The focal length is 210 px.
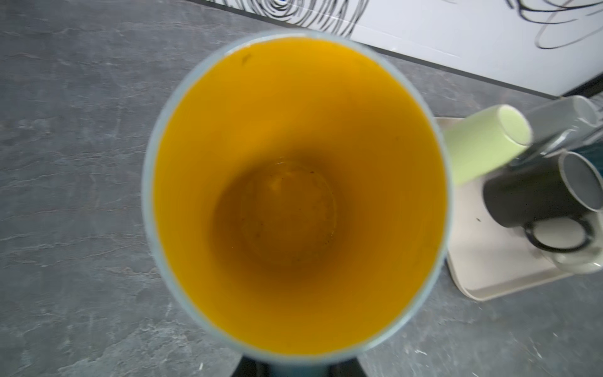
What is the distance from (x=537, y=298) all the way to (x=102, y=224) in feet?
1.93

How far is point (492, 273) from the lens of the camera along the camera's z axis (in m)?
0.31

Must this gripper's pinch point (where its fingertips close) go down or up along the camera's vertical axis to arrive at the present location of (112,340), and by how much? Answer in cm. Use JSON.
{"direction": "down", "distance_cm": 7.6}

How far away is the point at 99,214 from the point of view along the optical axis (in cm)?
21.6

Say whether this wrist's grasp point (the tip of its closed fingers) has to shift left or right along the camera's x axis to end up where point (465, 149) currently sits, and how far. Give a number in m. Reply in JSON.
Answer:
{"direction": "right", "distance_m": 0.223}

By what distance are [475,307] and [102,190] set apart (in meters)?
0.48

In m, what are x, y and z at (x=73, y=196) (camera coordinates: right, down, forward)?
(-0.231, 0.005, 0.215)

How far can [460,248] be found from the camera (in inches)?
12.28

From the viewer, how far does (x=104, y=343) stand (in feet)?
0.62

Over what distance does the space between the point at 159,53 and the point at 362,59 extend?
0.34 m

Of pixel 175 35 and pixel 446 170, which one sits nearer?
pixel 446 170

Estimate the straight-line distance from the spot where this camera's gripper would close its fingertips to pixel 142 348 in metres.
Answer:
0.20

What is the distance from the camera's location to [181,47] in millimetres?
299

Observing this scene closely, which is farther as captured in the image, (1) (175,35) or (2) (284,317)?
(1) (175,35)

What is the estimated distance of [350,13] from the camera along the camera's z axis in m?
0.39

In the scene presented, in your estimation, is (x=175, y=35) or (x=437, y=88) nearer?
(x=175, y=35)

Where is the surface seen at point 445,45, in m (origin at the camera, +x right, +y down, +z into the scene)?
(0.302, -0.281, 0.435)

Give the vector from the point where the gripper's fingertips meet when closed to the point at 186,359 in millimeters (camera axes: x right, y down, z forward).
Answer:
(-107, 99, 104)

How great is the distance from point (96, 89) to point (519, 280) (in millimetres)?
632

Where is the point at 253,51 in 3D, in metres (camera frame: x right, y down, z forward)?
(-0.013, -0.037, 0.061)

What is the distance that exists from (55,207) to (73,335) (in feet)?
0.38

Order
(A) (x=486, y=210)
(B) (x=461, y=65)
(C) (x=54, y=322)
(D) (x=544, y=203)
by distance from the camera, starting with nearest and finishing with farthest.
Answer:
(C) (x=54, y=322) < (D) (x=544, y=203) < (A) (x=486, y=210) < (B) (x=461, y=65)

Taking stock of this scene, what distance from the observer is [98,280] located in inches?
7.87

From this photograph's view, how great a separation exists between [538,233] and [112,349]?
56.8 cm

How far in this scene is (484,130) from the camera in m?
0.26

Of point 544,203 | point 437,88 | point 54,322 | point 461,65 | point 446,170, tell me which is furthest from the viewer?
point 461,65

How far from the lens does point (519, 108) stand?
467 mm
